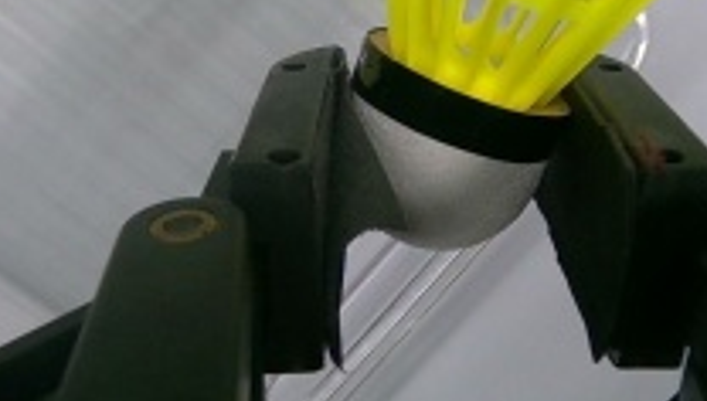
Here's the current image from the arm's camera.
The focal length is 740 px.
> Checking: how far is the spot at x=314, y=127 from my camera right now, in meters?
around 0.09 m
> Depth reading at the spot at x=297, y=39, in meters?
around 0.20 m
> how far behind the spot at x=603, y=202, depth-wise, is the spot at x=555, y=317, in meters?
around 0.14 m
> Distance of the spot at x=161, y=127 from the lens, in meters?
around 0.20 m
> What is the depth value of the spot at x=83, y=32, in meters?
around 0.19 m
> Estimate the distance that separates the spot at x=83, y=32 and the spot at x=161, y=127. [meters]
around 0.03 m
